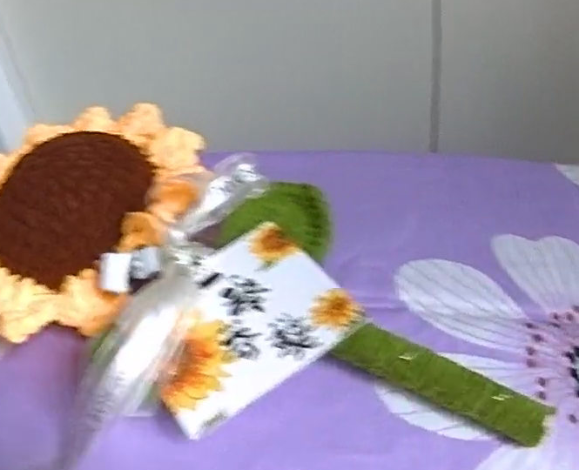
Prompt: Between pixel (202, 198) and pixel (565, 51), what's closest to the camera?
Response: pixel (202, 198)

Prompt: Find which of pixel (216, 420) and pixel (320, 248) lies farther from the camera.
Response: pixel (320, 248)

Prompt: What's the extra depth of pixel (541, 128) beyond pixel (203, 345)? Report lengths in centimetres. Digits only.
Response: 35.1

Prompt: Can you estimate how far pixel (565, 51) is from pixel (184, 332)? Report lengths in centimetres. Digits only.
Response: 55.2

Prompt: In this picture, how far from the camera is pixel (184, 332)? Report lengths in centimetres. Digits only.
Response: 26.4

